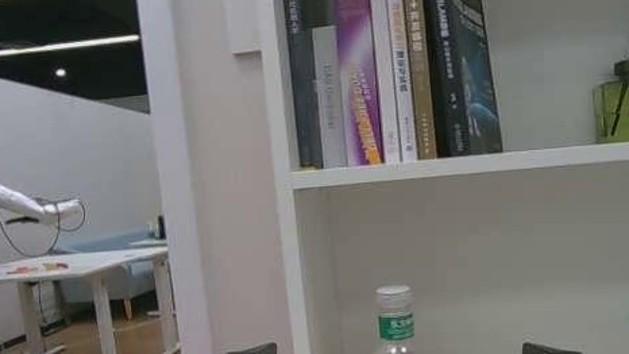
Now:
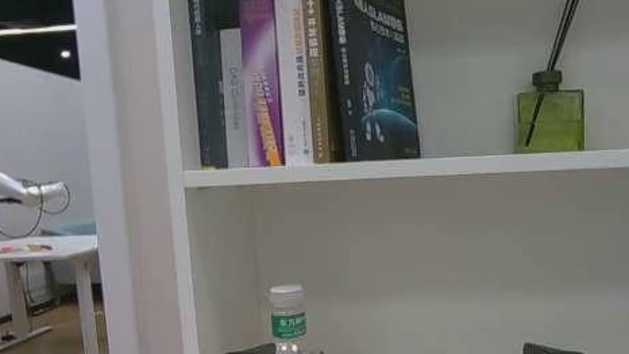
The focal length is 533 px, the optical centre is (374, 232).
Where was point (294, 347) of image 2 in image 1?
[404, 349]
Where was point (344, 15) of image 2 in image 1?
[445, 8]
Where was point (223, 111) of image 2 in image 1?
[317, 111]
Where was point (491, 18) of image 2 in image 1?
[569, 9]
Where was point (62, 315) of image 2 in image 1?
[75, 334]
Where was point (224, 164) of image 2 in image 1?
[320, 164]
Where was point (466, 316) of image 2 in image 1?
[551, 312]
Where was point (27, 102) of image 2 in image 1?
[31, 121]
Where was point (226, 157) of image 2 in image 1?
[321, 157]
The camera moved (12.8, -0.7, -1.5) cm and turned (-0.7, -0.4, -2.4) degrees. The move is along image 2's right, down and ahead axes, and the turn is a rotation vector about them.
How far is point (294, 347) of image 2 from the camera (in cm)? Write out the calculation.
Match in image 1: (404, 349)
Lens distortion: small
Without the rotation = (404, 349) rotated by (0.7, 0.4, 2.4) degrees = (403, 343)
Shift in x = 403 − 294 = 109 px
Pixels from centre = 403 − 374 = 29 px
Depth = (focal length × move right − pixels from centre × move ahead) / shift = (533 × 12.8 − 29 × (-1.5)) / 109 = (6822.4 − (-43.5)) / 109 = 6865.9 / 109 = 63.0 cm
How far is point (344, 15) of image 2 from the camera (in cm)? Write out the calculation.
Match in image 1: (445, 8)
Lens distortion: small
Without the rotation = (445, 8) rotated by (0.7, 0.4, 2.4) degrees = (459, 3)
Shift in x = 459 − 344 = 115 px
Pixels from centre = 459 − 374 = 85 px
Depth = (focal length × move right − pixels from centre × move ahead) / shift = (533 × 12.8 − 85 × (-1.5)) / 115 = (6822.4 − (-127.5)) / 115 = 6949.9 / 115 = 60.4 cm
